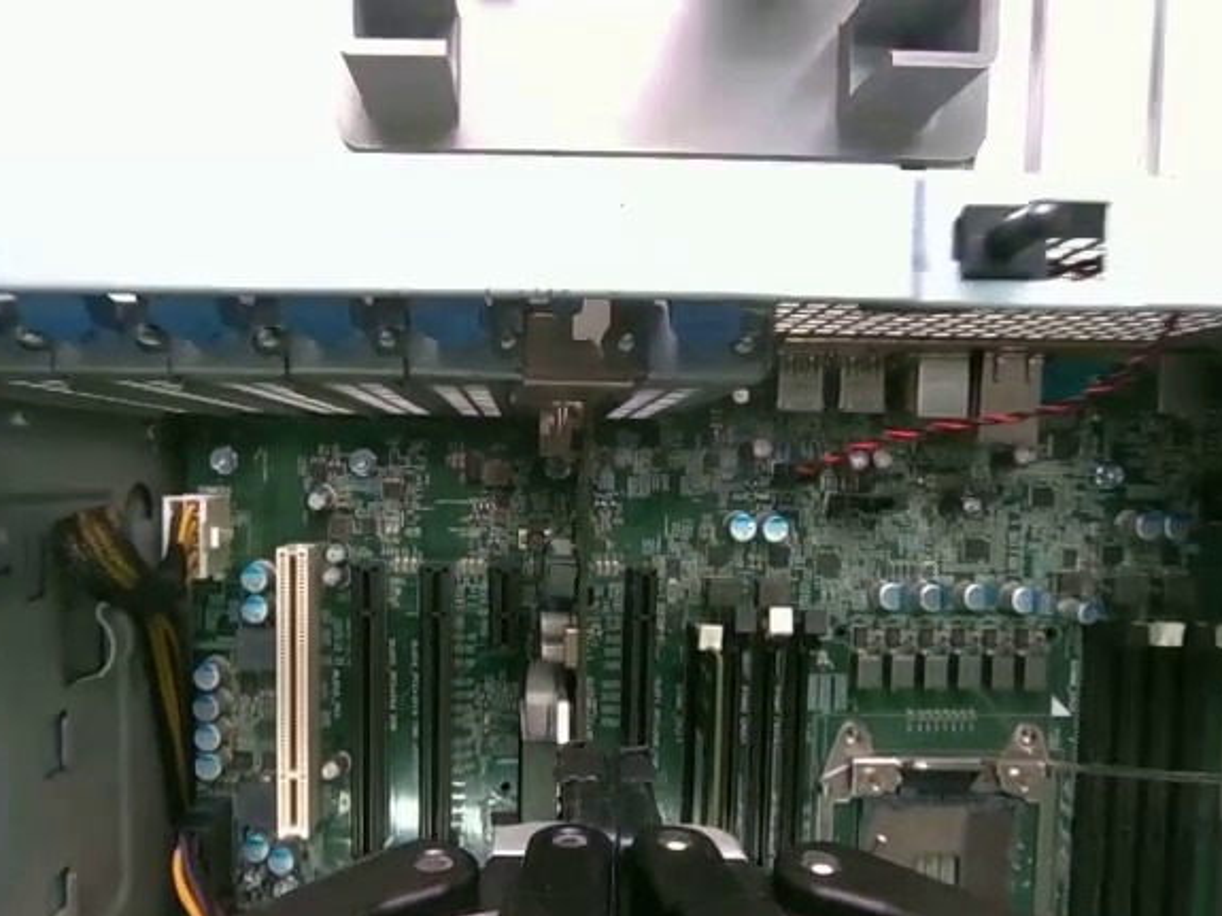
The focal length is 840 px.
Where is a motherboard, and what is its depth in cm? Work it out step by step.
Position in the image: (838, 647)
Opposite edges: (197, 642), (1085, 657)
Apparent size = √((1085 − 197)² + (657 − 642)²) = 888 px
True size ≈ 27.3 cm
Depth = focal length × true size ÷ apparent size = 840 × 27.3 ÷ 888 = 25.8 cm
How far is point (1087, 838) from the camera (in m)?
0.260
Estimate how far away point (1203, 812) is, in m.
0.262
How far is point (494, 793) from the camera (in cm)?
25.4
